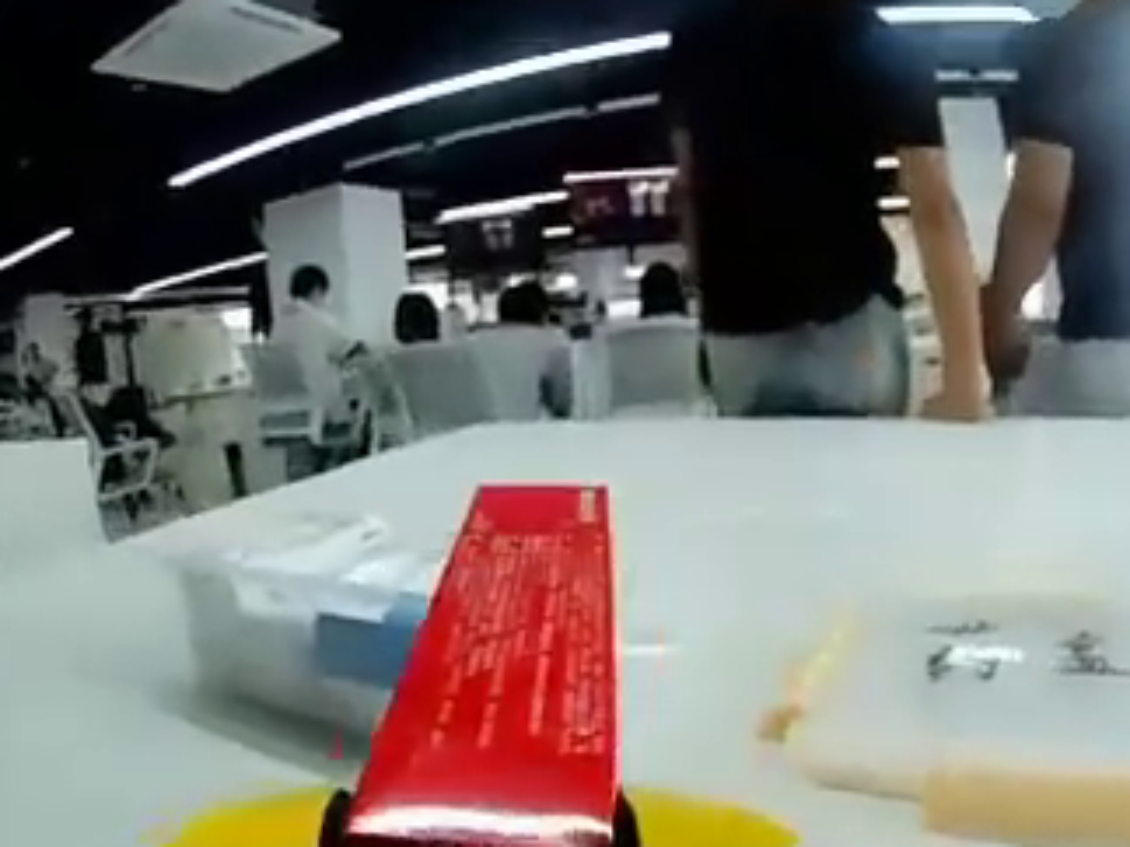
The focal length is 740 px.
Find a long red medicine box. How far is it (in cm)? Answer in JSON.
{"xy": [481, 827], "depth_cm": 9.5}
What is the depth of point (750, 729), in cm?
27.6
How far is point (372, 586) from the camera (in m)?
0.318
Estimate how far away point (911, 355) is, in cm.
98.7
